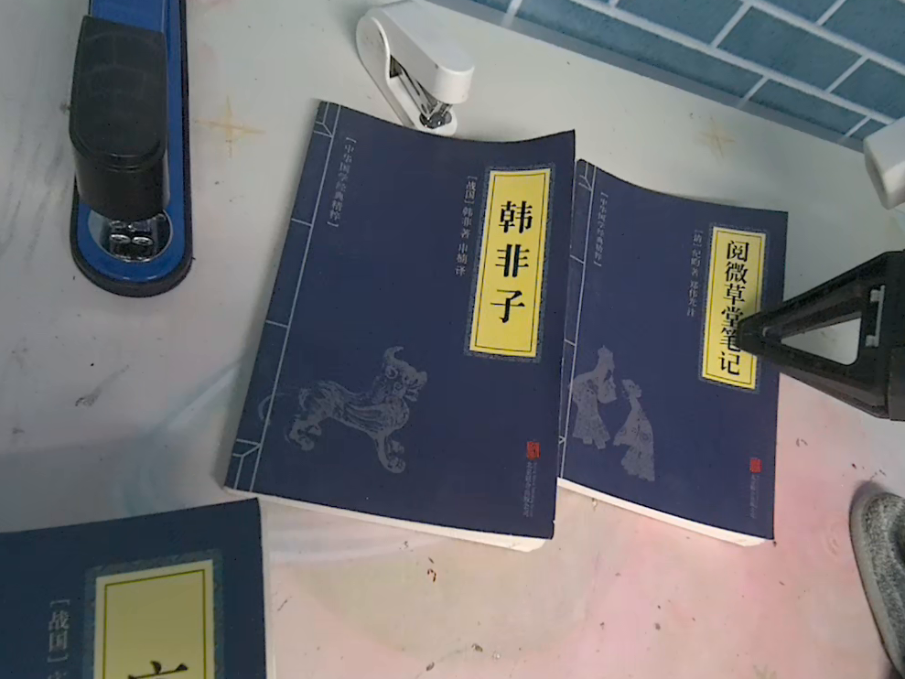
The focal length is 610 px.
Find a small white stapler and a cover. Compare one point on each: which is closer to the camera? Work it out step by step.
Small white stapler: pixel (418, 65), depth ≈ 29.5 cm
Cover: pixel (400, 401), depth ≈ 25.9 cm
Compare the depths: 25.9 < 29.5
Closer: cover
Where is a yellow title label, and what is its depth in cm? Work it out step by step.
Position in the image: (515, 210)
Edges: (503, 356), (518, 170)
Size in the image = sqrt((518 - 503)^2 + (356 - 170)^2) = 187 px
True size ≈ 9.0 cm
Distance = focal length * true size / size in the image = 610 * 9.0 / 187 = 29.4 cm
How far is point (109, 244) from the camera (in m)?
0.232
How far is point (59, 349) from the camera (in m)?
0.223
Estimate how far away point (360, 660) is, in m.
0.232
